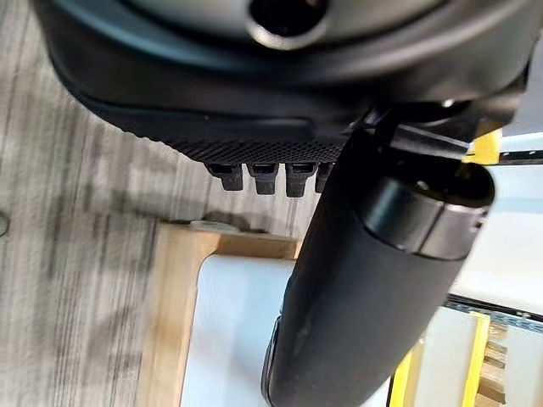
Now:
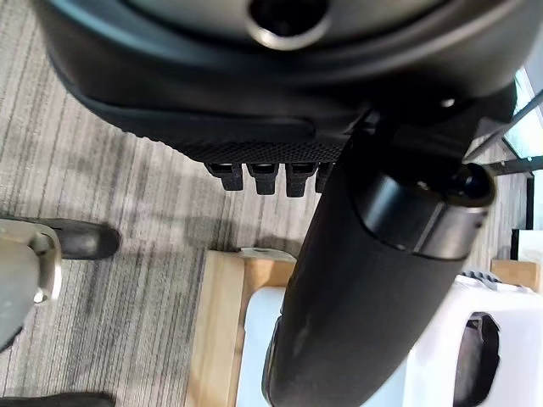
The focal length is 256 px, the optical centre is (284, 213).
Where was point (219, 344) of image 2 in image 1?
[173, 299]
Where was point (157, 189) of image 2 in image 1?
[111, 167]
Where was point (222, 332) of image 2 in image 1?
[176, 290]
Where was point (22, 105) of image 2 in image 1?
out of view
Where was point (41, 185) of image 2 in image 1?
out of view
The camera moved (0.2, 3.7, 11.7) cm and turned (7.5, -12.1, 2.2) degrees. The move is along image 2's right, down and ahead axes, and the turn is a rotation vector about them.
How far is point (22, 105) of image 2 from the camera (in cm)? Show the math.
Same point in image 1: out of view, so can't triangulate
Depth: about 41.0 cm
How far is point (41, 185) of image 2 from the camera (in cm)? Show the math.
Same point in image 1: out of view, so can't triangulate
Depth: about 42.0 cm
